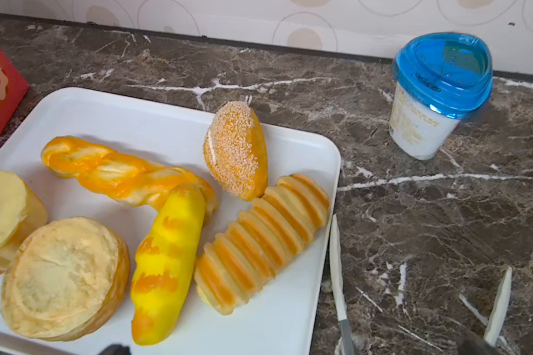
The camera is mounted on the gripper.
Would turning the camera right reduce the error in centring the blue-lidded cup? yes
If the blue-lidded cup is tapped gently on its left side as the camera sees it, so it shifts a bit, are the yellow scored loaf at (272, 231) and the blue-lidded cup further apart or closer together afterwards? further apart
